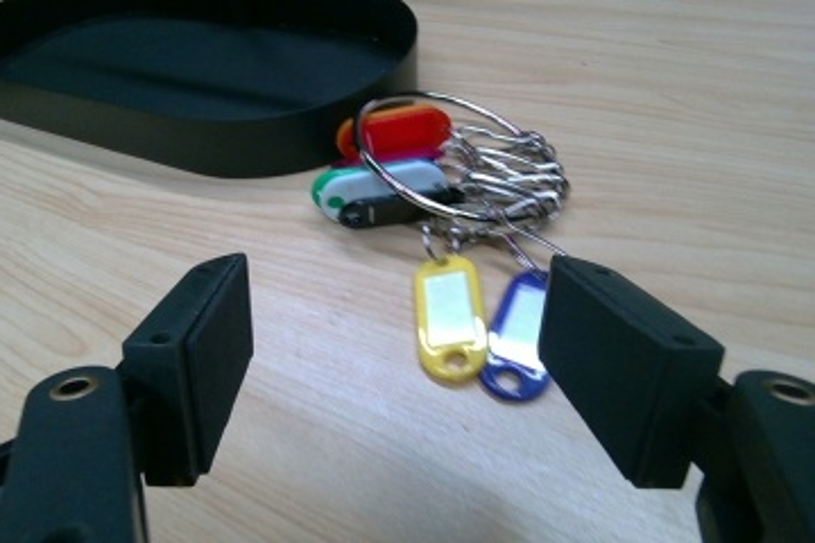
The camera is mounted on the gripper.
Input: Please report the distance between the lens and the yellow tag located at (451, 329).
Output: 15.3 cm.
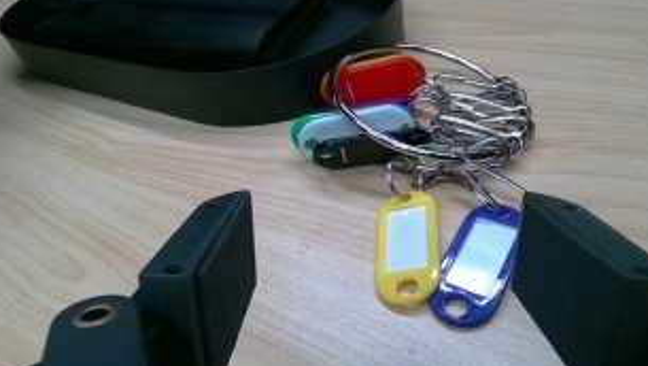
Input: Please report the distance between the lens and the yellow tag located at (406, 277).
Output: 14.7 cm.
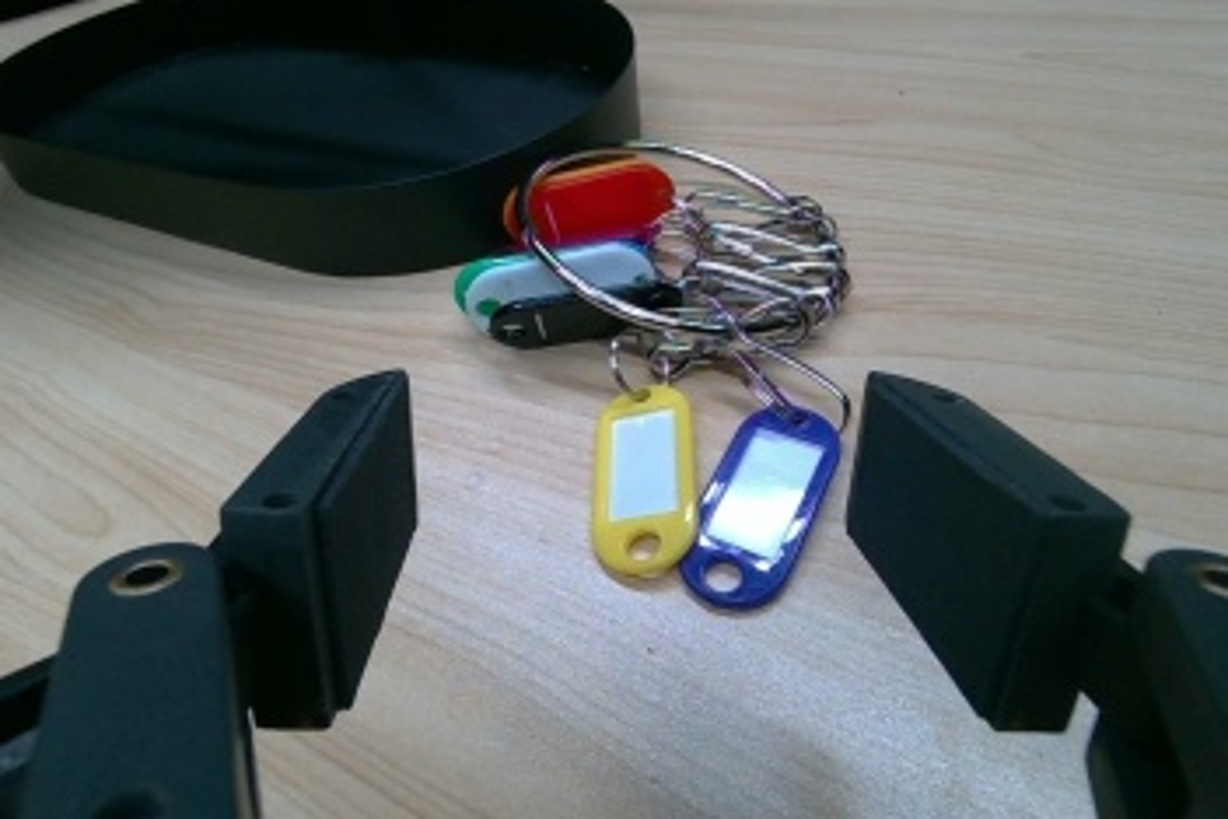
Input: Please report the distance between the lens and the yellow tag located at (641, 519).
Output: 14.9 cm.
